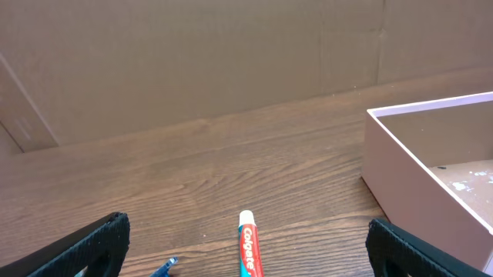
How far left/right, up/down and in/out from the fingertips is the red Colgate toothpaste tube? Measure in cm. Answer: 0.4 to the right / 14.5 down / 9.8 forward
